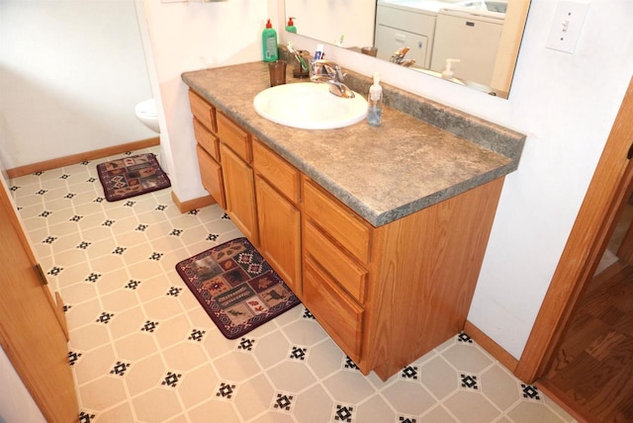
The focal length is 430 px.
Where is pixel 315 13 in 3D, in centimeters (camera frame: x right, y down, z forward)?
(-1, -96, 208)

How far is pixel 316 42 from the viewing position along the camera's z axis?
6.86 ft

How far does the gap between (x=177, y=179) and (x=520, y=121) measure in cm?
183

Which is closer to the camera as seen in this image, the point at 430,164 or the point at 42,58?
the point at 430,164

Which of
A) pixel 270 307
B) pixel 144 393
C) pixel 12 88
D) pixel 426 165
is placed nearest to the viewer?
pixel 426 165

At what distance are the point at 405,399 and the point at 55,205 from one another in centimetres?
236

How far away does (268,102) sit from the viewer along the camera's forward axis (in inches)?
70.2

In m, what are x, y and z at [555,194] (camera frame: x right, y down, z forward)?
(0.72, -0.05, 1.29)

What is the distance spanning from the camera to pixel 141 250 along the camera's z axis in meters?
2.29

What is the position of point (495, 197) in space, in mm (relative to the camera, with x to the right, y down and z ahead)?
(595, -48, 1428)

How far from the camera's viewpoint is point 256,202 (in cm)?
188

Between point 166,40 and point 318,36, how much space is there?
73 centimetres

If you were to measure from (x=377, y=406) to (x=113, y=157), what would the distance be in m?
2.65

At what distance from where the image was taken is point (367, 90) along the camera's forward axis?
1.80 meters

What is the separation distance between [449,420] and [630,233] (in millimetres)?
1511

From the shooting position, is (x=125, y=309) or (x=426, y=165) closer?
(x=426, y=165)

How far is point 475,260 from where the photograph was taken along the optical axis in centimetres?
155

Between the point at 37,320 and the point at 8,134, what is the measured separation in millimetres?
2069

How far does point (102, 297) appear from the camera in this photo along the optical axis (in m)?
1.99

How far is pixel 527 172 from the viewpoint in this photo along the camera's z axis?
134 cm

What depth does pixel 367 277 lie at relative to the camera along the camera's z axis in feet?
4.13

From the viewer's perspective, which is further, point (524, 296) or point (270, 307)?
point (270, 307)

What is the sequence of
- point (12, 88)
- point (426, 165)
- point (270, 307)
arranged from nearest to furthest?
point (426, 165), point (270, 307), point (12, 88)
